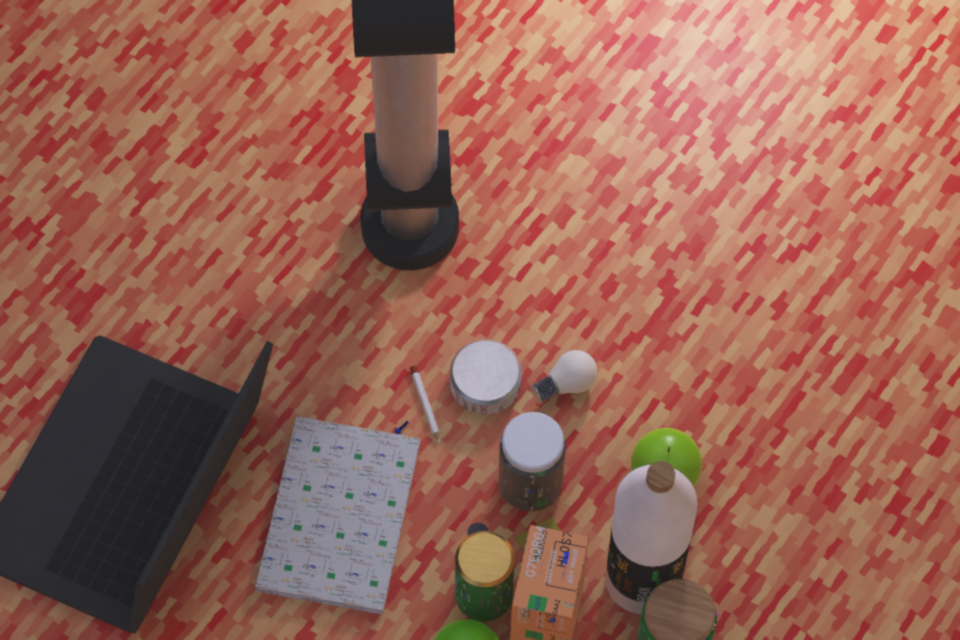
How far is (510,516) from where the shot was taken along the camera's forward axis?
3.178 metres

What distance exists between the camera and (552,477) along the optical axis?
310.1 cm

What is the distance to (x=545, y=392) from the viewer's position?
10.530 ft

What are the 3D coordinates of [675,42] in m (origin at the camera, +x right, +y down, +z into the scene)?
(0.247, -0.350, 3.457)

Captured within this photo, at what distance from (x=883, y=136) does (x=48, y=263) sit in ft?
3.407

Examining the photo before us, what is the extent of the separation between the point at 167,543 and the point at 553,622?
1.398 feet

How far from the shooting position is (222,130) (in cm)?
339.9

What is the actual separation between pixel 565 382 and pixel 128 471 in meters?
0.520

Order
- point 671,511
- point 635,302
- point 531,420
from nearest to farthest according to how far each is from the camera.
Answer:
point 671,511 → point 531,420 → point 635,302

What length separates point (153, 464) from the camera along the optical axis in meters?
3.190

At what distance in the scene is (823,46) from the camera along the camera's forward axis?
3456 millimetres

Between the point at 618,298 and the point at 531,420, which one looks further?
the point at 618,298

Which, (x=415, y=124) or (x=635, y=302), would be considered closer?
(x=415, y=124)

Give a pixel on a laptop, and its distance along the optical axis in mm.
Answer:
(120, 480), 3182 mm

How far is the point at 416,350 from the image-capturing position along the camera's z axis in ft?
10.726

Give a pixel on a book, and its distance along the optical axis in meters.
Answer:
[338,515], 3.162 meters

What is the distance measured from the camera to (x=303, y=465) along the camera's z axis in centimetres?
318.8

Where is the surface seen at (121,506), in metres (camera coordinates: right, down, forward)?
(-0.414, 0.215, 3.167)

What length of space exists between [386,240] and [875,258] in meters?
0.594
